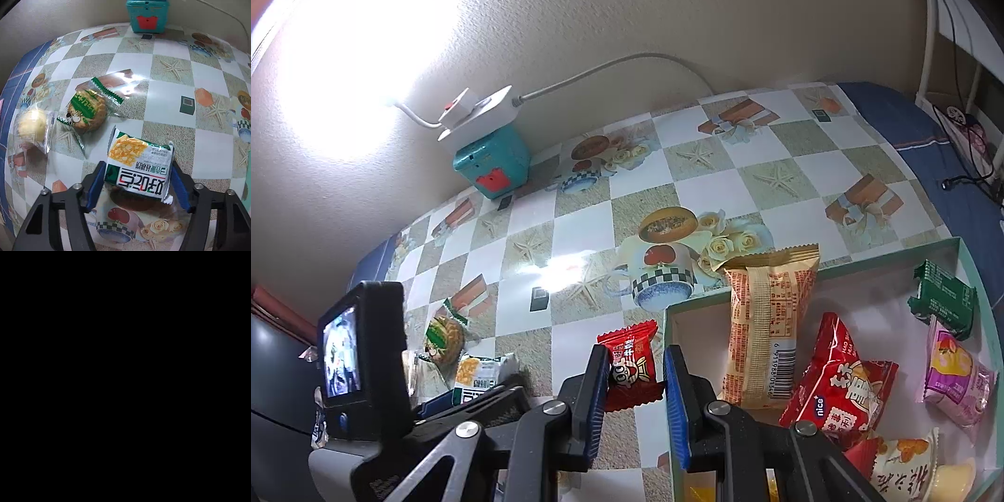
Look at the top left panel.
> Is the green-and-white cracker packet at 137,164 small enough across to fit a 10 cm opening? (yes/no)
yes
